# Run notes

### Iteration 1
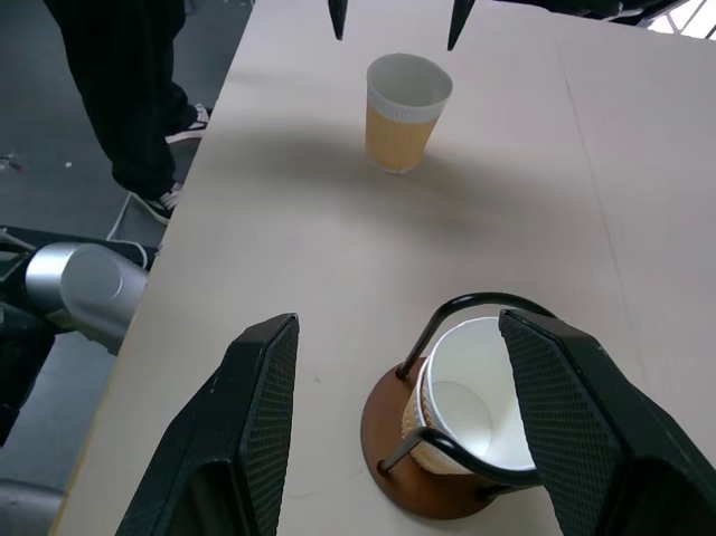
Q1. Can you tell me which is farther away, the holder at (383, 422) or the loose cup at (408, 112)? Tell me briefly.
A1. The loose cup, I'd say.

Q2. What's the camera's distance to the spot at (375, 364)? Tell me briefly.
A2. That's 32.5 centimetres.

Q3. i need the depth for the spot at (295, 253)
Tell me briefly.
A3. Somewhere near 36.3 centimetres.


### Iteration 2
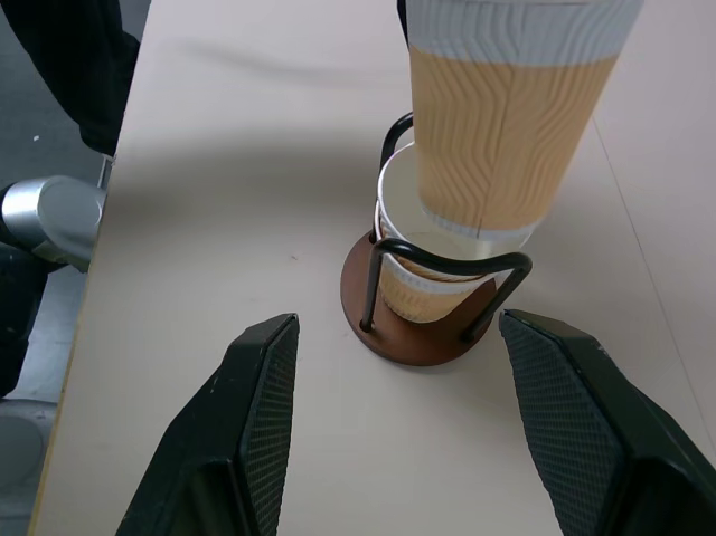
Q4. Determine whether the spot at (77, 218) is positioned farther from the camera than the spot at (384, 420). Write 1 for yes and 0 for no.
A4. 1

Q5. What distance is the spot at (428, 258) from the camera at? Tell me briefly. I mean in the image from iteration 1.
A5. Depth: 38.3 centimetres.

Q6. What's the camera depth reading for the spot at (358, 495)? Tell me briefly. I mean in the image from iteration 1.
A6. That's 27.2 centimetres.

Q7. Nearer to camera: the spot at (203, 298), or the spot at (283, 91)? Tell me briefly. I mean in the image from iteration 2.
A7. The spot at (203, 298) sits closer.

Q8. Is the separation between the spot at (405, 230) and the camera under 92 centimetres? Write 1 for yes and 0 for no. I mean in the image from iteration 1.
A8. 1

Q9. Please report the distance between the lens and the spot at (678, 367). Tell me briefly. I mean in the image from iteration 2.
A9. The spot at (678, 367) sits about 29.5 centimetres away.

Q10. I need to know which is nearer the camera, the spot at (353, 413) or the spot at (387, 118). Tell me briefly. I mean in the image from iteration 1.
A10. The spot at (353, 413) is in front.

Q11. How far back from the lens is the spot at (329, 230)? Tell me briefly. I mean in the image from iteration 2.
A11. Maybe 32.0 centimetres.

